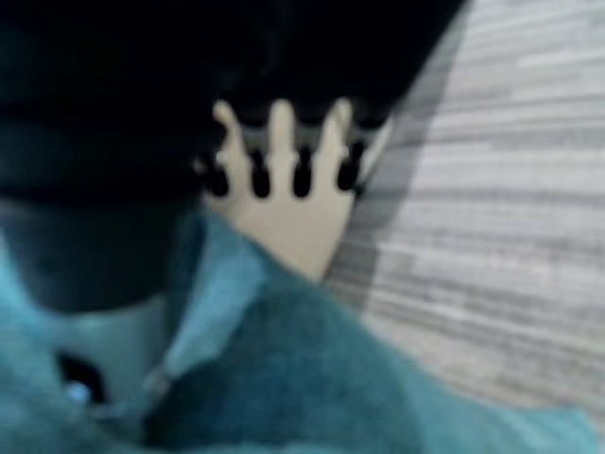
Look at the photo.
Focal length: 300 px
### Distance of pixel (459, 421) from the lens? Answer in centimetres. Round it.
approx. 10 cm

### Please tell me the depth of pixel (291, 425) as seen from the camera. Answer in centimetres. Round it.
approx. 7 cm

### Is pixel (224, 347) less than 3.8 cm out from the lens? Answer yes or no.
no

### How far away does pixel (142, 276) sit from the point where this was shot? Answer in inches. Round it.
approx. 3 in

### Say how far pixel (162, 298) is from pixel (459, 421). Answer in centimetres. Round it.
approx. 11 cm

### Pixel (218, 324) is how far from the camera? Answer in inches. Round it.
approx. 4 in

